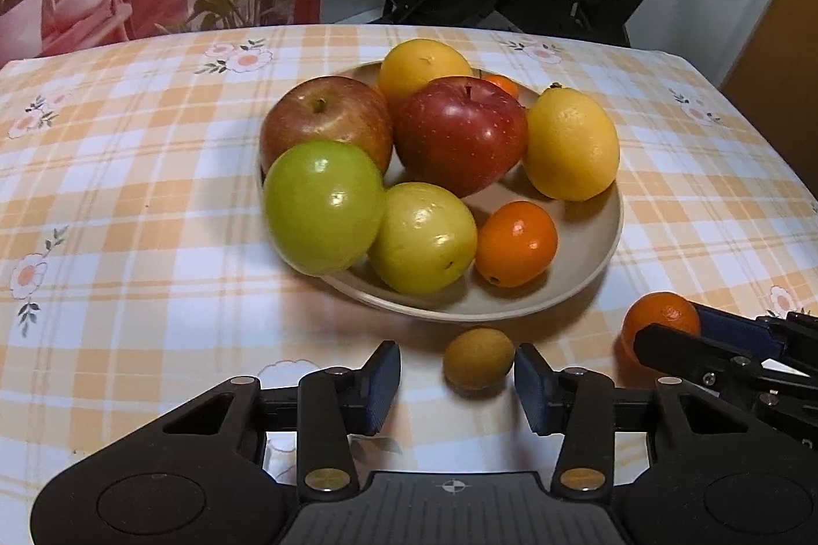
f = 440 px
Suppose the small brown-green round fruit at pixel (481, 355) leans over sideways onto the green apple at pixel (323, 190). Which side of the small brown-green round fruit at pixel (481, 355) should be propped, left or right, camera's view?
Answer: left
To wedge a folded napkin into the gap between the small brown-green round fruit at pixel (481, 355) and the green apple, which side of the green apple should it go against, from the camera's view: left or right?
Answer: right
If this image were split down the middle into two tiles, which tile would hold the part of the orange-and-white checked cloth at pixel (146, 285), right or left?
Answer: left
